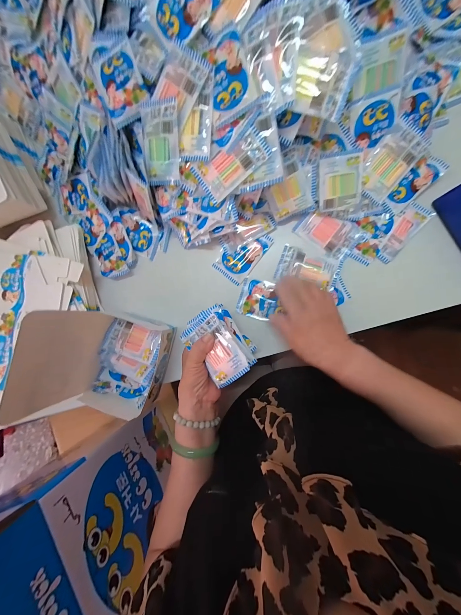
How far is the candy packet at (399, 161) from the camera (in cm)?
34.7
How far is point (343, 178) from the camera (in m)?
0.352
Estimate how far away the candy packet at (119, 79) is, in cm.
33.2
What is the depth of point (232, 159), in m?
0.320
